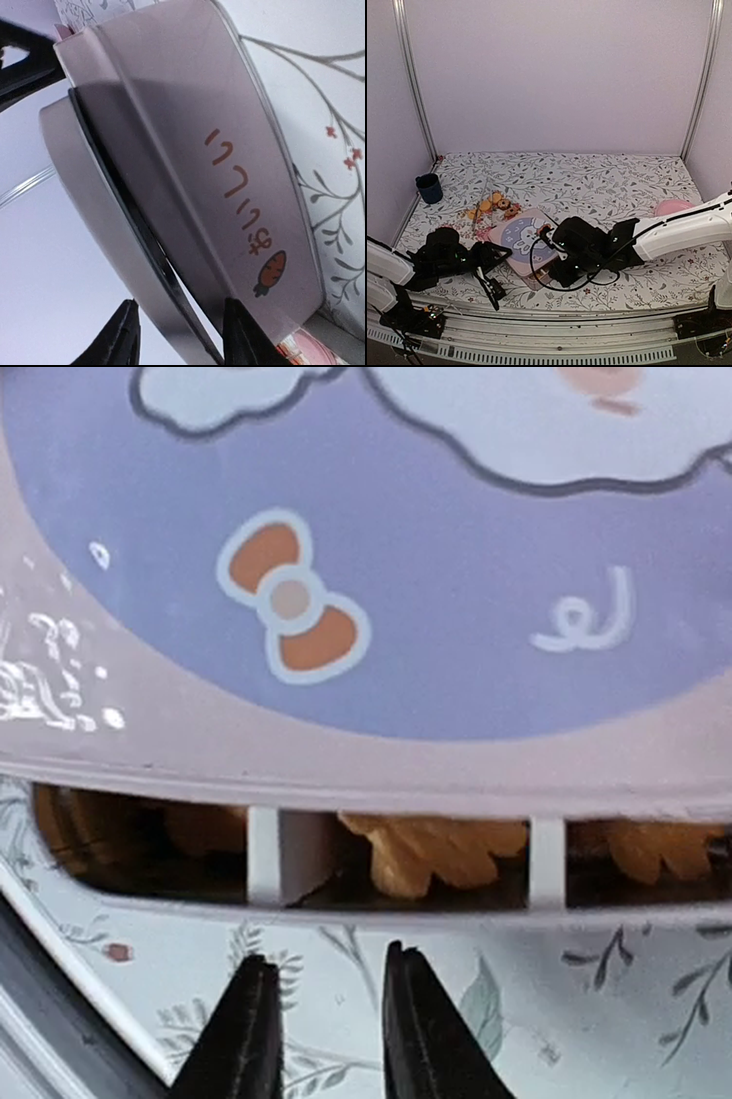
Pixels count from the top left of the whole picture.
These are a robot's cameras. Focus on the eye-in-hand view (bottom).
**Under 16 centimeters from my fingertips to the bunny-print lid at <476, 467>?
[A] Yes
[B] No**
[A] Yes

